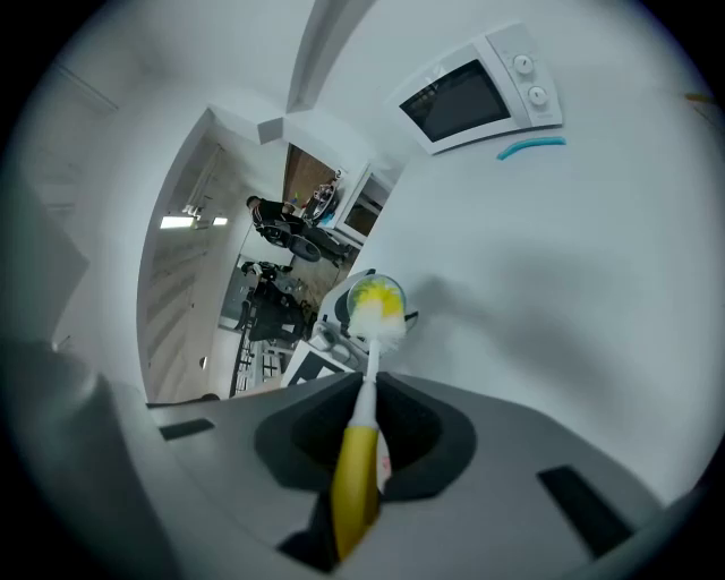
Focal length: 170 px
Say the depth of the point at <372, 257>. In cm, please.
58.8

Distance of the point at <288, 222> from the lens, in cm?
179.1

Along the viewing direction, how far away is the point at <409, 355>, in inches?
13.7

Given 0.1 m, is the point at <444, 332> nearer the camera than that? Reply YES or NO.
NO

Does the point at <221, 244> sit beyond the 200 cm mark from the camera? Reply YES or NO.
YES

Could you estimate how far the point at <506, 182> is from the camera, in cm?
27.3

